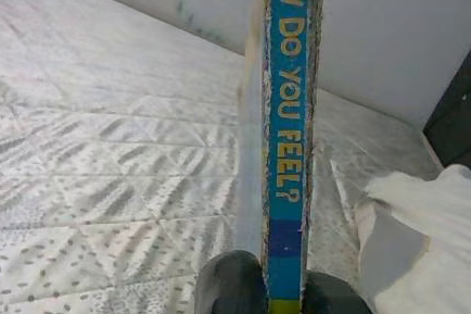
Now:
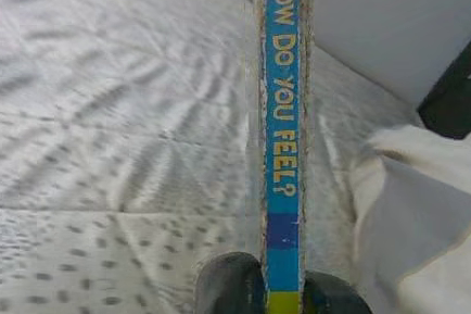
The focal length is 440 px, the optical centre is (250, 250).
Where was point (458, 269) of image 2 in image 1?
[407, 287]
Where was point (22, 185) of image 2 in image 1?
[146, 267]
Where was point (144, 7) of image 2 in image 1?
[185, 103]
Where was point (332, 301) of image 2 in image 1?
on the gripper
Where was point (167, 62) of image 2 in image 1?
[209, 150]
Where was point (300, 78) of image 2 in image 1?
moved
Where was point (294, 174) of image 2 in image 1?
moved
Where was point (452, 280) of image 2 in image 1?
[402, 294]
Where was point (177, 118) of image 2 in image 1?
[224, 197]
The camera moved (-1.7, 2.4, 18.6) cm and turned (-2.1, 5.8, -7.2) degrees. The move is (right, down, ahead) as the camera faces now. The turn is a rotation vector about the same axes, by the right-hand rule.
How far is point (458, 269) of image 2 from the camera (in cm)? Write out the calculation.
In image 1: (407, 287)
Lens distortion: small
With the camera's turn undone = (407, 287) rotated by (2.1, -5.8, 7.2) degrees = (353, 286)
Disparity in x = 353 - 458 = -105 px
Pixels from centre = 353 - 250 = 103 px
Depth = (focal length * move right - pixels from centre * move ahead) / disparity = (440 * (-1.7) - 103 * 18.6) / (-105) = (-748 - 1915.8) / (-105) = -2663.8 / (-105) = 25.4 cm
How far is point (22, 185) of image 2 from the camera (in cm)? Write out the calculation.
In image 1: (146, 267)
Lens distortion: small
With the camera's turn undone = (146, 267) rotated by (2.1, -5.8, 7.2) degrees = (97, 235)
Disparity in x = 97 - 22 = 75 px
Pixels from centre = 97 - 250 = -153 px
Depth = (focal length * move right - pixels from centre * move ahead) / disparity = (440 * (-1.7) - (-153) * 18.6) / 75 = (-748 - (-2845.8)) / 75 = 2097.8 / 75 = 28.0 cm
